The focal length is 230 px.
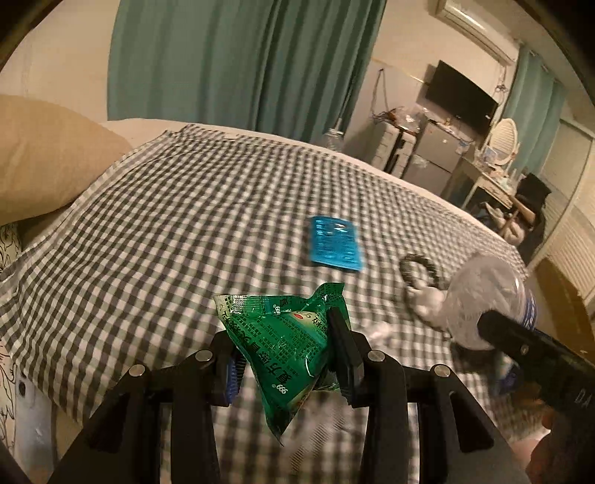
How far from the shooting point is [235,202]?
0.34 meters

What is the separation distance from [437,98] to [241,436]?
7.623ft

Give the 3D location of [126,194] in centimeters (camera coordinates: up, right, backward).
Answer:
(9.6, -25.9, -29.2)

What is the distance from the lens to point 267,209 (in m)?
0.34

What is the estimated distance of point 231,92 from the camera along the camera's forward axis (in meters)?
1.42

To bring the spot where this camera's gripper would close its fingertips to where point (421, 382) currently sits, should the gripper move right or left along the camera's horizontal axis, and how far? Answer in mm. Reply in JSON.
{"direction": "right", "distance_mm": 48}

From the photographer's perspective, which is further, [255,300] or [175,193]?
[175,193]

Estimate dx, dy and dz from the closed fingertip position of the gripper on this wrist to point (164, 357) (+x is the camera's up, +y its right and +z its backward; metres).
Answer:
(-0.054, -0.107, -0.033)

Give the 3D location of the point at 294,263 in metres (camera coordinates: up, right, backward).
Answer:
(-0.011, 0.007, -0.276)

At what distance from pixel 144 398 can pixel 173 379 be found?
0.049 ft

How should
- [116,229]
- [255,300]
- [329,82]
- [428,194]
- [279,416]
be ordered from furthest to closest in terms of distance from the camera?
[329,82], [428,194], [116,229], [255,300], [279,416]

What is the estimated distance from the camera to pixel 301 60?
4.802ft

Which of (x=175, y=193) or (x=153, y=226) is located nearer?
(x=153, y=226)

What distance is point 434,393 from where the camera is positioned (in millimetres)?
54

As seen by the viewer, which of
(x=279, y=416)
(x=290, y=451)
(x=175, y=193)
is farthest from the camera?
(x=175, y=193)

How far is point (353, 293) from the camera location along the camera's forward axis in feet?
0.86

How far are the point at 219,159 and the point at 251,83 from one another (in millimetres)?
1797

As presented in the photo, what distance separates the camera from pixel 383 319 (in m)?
0.24

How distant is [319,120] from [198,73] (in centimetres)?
124.1

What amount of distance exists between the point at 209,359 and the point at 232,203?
0.939ft

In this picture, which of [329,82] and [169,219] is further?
[329,82]

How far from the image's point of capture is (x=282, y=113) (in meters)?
1.85

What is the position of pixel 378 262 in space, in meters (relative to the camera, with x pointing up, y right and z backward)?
(-0.011, 0.126, -0.305)

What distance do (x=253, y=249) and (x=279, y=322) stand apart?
18.5 centimetres

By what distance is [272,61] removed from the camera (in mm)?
1495

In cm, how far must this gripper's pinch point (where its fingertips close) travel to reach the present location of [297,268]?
14.4

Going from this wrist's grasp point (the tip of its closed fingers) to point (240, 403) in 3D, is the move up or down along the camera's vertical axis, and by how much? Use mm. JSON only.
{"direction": "down", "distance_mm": 88}
